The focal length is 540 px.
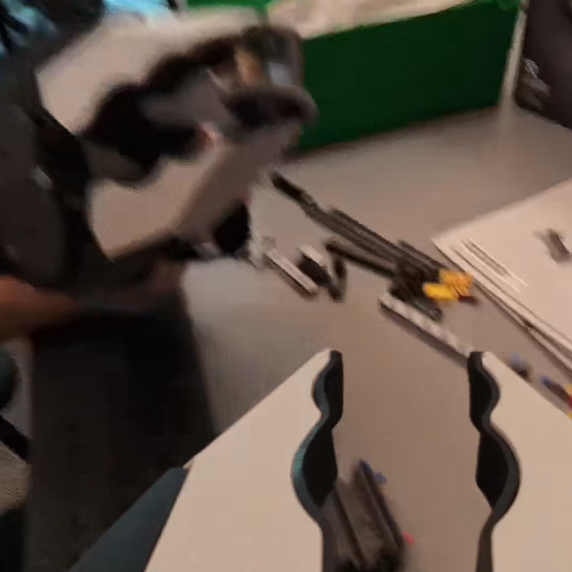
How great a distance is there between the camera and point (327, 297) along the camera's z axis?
0.410m

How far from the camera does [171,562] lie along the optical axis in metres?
0.075

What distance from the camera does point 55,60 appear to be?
24.9 centimetres

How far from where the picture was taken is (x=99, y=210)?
0.247 metres

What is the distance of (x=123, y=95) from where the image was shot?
23.5 cm

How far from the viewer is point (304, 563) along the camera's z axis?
2.78 inches

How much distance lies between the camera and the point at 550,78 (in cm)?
53.6
